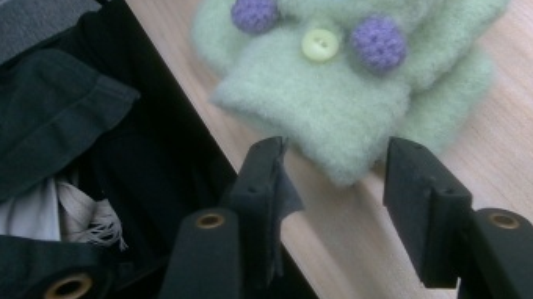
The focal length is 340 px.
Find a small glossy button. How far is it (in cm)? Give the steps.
Position in the image: (319, 43)
Endpoints: (301, 45), (337, 45)
Span in the image = 337 - 301 = 36 px
True span ≈ 1.1 cm
Distance = focal length × true span / span in the image = 340 × 1.1 / 36 = 10.4 cm
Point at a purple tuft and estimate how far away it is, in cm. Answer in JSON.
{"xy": [254, 11], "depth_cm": 10.8}
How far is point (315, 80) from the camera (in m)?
0.10
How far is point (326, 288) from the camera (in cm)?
11.8
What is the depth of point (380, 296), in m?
0.12
